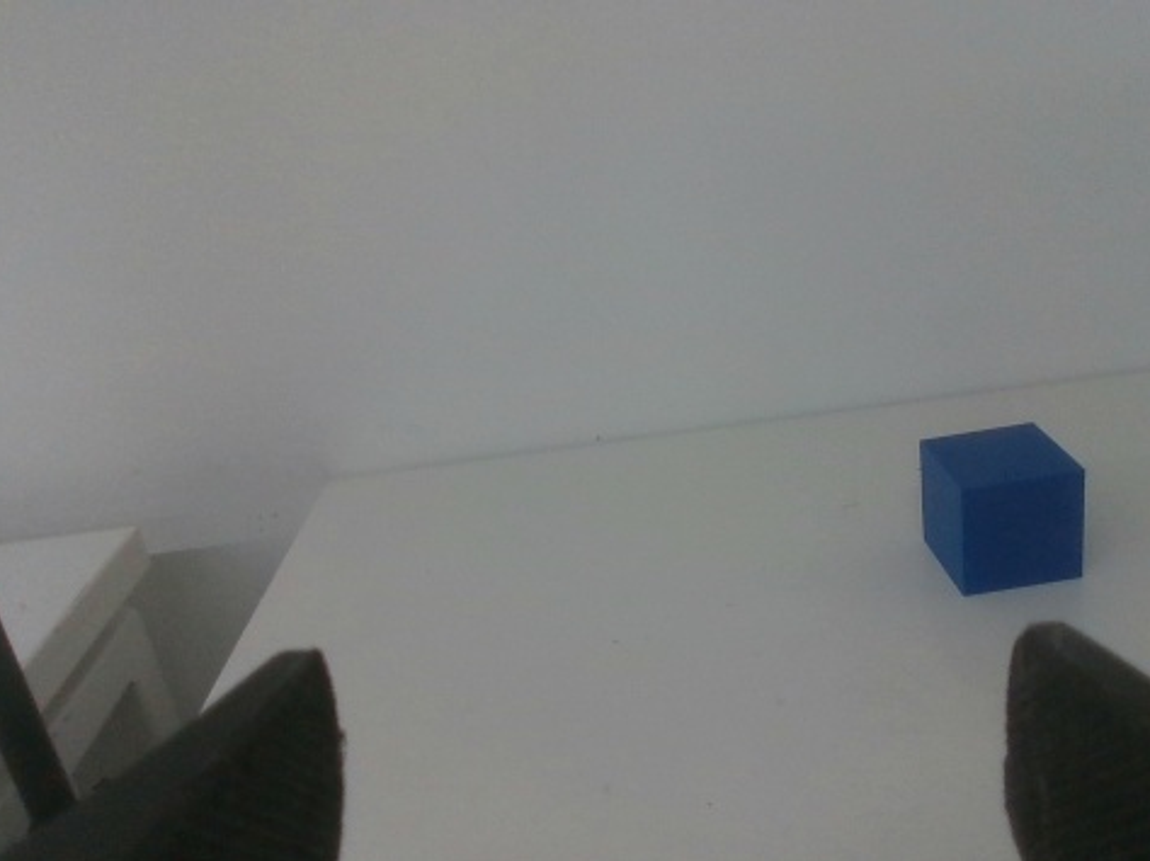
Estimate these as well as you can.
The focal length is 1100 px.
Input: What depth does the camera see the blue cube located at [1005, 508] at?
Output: 16.7 in
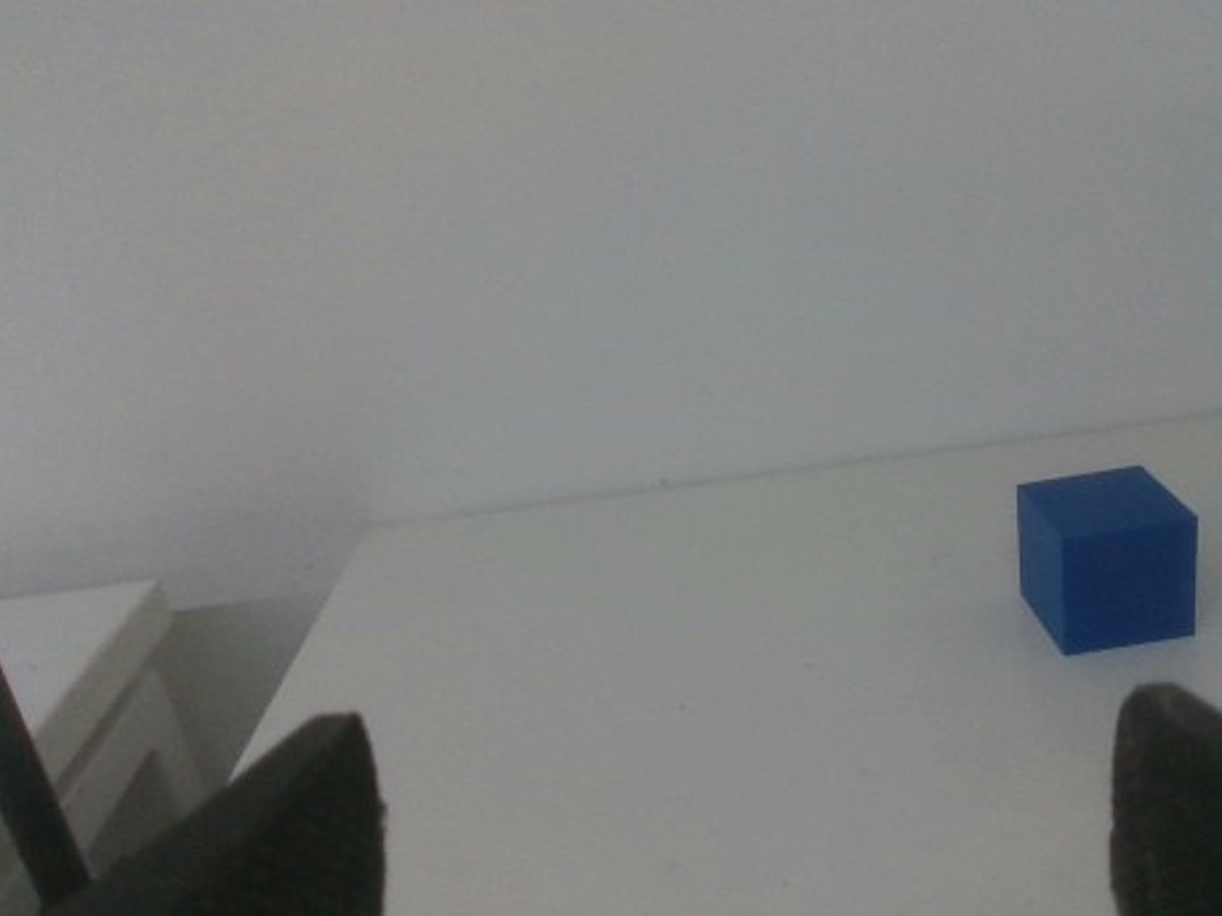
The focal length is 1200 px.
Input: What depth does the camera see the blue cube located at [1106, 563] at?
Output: 16.7 in
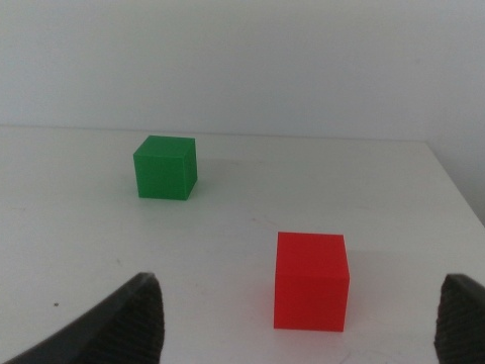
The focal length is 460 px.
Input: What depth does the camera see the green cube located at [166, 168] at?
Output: 18.4 in
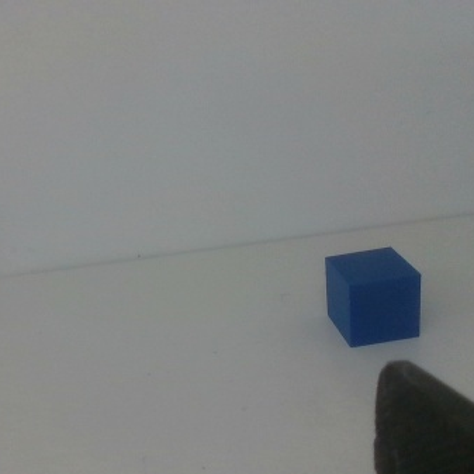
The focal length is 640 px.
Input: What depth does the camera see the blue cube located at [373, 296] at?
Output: 16.7 in
